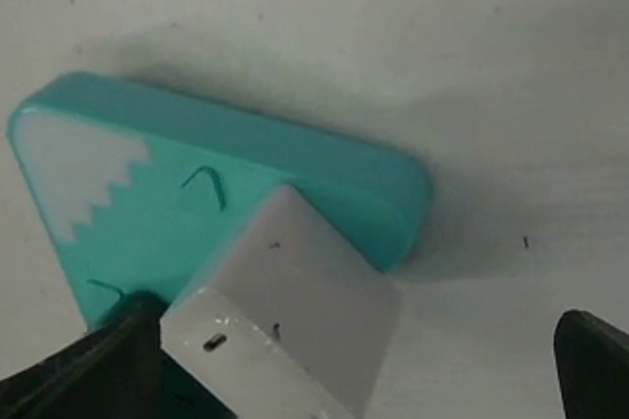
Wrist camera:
At what distance from the camera does the white charger appear (centimetres)? A rough figure will do. -> 19
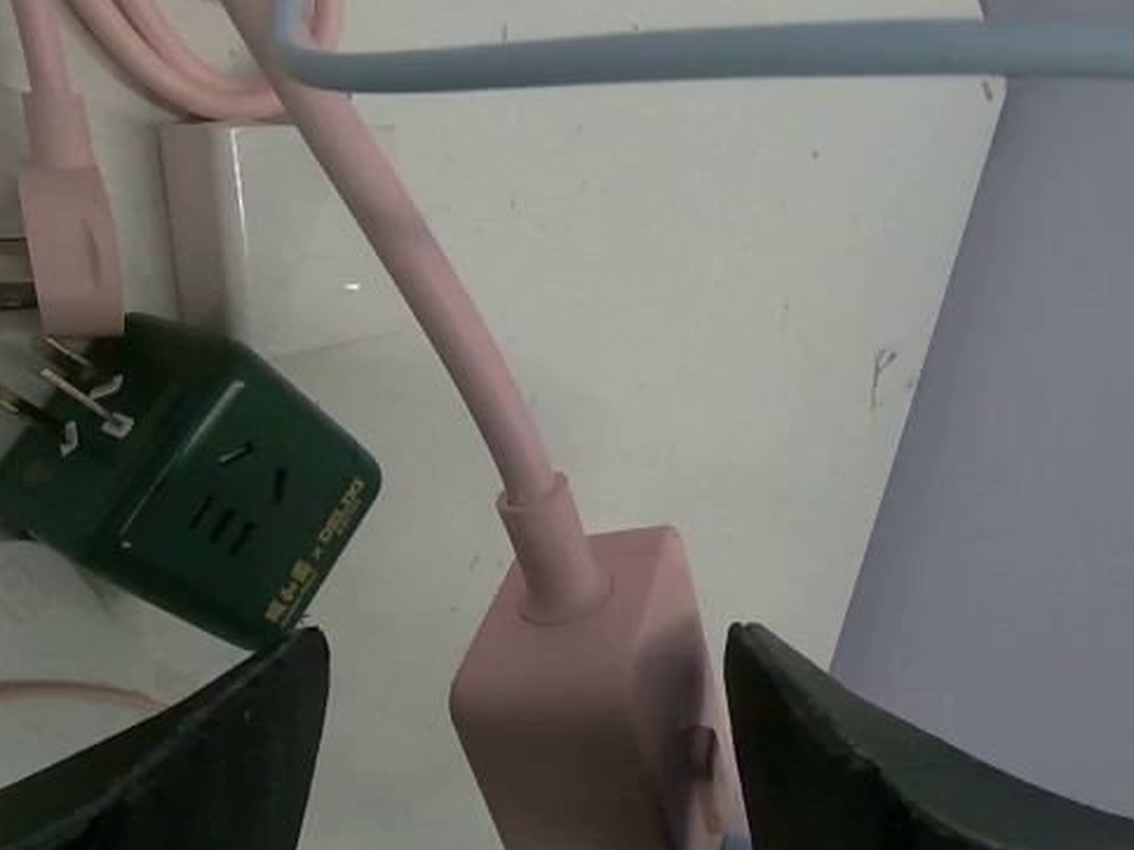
At what distance from the camera does the dark green adapter cube appear (centimetres)? A rough figure will do. -> 19
